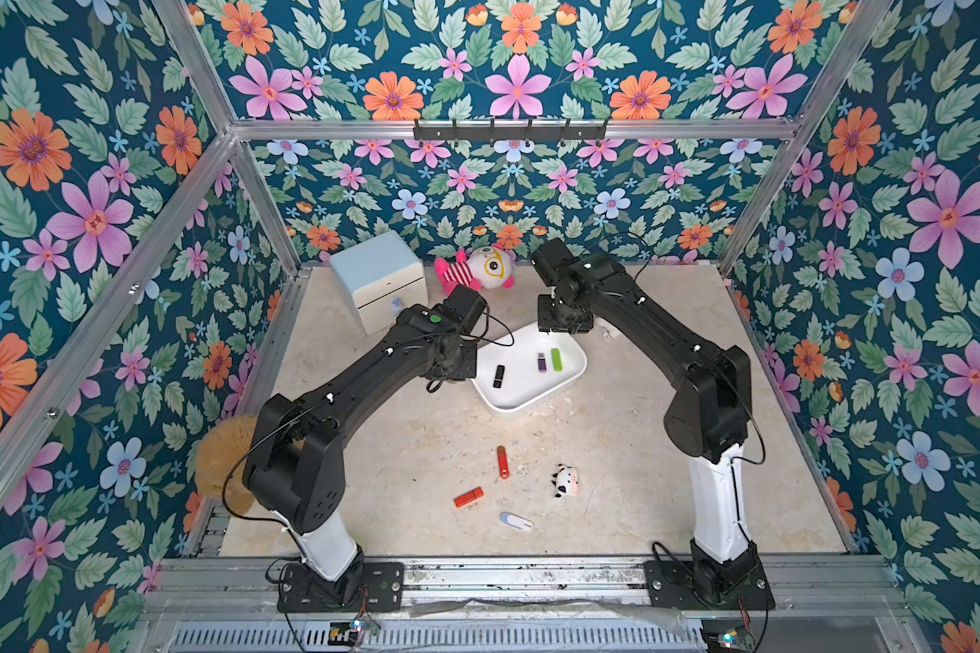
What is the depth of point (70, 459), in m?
0.620
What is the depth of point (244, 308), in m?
1.066
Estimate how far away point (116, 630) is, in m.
0.691
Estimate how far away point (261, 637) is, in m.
0.713
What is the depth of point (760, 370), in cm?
103.4
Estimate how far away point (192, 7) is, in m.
0.792
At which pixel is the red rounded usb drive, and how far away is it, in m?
(501, 451), 0.901 m
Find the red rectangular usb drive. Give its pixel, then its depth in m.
(475, 494), 0.849 m
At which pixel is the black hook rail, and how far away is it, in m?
(422, 133), 0.941 m
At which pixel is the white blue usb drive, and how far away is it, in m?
(509, 518), 0.819 m
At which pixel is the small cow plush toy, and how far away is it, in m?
(565, 481), 0.843 m
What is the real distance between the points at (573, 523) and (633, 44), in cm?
88.6
